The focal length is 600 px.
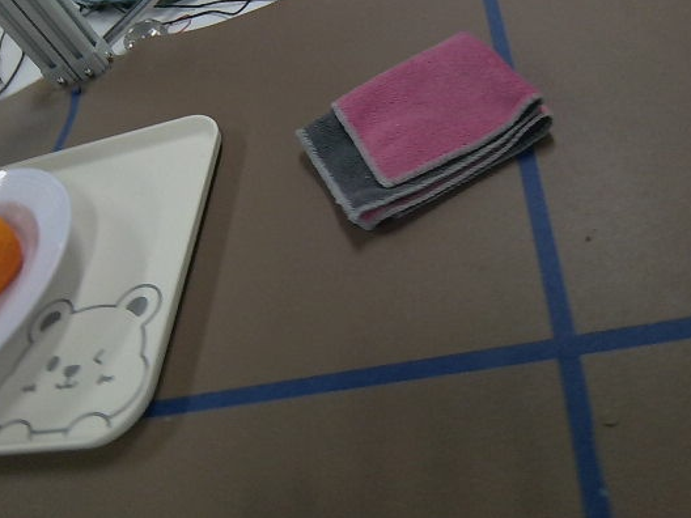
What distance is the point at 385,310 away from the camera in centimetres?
32.1

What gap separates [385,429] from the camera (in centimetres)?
28.3

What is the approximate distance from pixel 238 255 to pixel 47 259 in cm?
14.2

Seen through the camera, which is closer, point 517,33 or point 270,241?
point 270,241

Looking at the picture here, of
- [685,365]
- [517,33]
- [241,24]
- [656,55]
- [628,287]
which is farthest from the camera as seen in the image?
[241,24]

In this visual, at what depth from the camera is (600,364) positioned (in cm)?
27.0

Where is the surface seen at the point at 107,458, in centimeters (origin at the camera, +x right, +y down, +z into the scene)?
(-12.5, 10.5, 32.2)

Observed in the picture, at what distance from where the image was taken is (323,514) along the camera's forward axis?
0.270 m

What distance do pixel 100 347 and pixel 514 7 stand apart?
1.202 ft

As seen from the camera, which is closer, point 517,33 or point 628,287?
point 628,287

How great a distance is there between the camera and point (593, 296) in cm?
28.9

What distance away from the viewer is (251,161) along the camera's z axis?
42.7 cm

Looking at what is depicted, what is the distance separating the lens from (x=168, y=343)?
1.165 ft

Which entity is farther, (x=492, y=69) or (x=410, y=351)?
(x=492, y=69)

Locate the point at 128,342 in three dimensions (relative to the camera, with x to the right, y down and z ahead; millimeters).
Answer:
(-129, 49, 361)

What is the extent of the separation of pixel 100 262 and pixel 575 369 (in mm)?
306

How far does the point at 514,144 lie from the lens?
355mm

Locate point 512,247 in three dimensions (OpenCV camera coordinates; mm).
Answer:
(88, -6, 319)

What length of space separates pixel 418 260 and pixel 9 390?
25.7 centimetres

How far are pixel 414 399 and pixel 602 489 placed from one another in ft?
0.284

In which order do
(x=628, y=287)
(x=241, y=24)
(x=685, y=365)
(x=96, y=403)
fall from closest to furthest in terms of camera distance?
(x=685, y=365) → (x=628, y=287) → (x=96, y=403) → (x=241, y=24)

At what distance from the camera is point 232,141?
0.447 metres

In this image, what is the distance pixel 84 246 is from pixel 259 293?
0.153 meters
